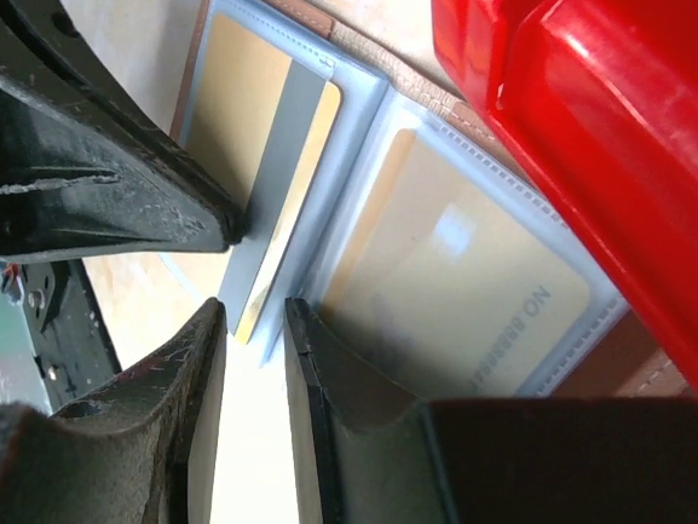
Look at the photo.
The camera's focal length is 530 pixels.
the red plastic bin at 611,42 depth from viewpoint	1.9 inches
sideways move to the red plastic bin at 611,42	1.4 inches to the right
